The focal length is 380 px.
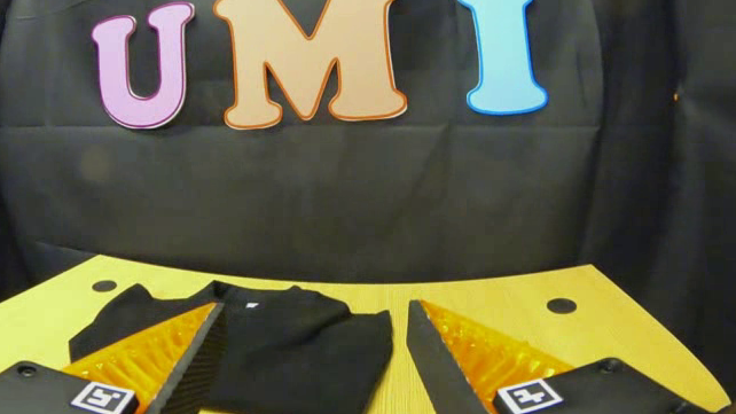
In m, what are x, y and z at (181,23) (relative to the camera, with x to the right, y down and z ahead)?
(-0.368, -0.419, 0.612)

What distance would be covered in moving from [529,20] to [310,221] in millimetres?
619

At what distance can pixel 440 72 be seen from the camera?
0.640 metres

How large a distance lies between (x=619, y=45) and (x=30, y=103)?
1.389 metres

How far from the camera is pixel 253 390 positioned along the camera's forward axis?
13.10 inches

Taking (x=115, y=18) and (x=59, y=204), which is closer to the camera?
(x=115, y=18)

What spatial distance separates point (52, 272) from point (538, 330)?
3.639ft

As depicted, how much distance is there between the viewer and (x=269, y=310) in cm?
54.4

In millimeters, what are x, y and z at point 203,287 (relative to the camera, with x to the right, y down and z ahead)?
(-274, 162, 591)

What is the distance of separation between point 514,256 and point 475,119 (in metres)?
0.311

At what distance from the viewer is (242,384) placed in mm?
336

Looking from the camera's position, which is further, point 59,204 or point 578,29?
point 59,204

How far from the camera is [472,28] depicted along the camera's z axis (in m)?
0.615

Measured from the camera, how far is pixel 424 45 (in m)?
0.627

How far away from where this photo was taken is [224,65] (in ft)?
2.091

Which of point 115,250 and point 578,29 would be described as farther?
point 115,250

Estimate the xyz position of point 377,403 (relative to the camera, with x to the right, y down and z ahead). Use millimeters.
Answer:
(19, 245, 365)

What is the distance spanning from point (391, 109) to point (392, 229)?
0.252 metres

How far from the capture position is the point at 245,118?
66.4 cm

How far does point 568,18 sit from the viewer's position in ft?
1.951

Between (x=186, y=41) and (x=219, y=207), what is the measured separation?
39.0 cm
